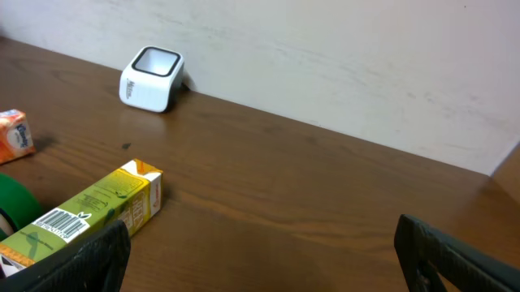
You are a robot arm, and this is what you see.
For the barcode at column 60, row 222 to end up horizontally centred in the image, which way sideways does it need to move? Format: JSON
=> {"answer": "right"}
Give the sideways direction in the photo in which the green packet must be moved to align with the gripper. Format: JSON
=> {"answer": "right"}
